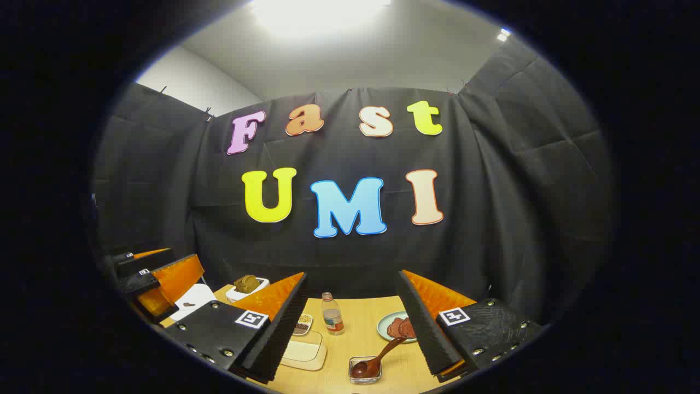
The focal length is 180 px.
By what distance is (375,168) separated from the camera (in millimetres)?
849

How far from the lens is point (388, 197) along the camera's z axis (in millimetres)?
827

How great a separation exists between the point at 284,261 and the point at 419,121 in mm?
1154

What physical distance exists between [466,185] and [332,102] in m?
0.932

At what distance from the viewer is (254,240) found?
804 mm

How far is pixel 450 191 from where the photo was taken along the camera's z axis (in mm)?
810

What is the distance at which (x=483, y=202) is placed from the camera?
0.751 m

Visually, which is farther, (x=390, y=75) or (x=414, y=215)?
(x=390, y=75)

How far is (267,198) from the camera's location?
0.828 m

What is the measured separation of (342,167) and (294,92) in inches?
74.06

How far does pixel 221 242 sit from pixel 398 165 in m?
1.103

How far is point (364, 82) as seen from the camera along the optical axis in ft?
5.481

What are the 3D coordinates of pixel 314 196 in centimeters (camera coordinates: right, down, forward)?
(-17.9, -1.8, 83.4)

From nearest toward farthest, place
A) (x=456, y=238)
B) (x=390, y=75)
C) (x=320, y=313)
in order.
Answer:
(x=320, y=313) → (x=456, y=238) → (x=390, y=75)

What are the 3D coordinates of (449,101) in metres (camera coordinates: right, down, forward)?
(0.694, -0.794, 0.920)

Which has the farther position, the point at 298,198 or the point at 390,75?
the point at 390,75

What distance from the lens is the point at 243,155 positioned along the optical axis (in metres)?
0.861

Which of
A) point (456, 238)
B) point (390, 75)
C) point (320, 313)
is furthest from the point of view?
point (390, 75)

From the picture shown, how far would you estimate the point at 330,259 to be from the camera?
0.791 m

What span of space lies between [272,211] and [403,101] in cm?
108.8

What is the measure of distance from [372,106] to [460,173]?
0.672 metres

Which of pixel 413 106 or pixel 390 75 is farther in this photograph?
pixel 390 75

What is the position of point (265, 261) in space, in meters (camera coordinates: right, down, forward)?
(-0.449, 0.362, 0.792)
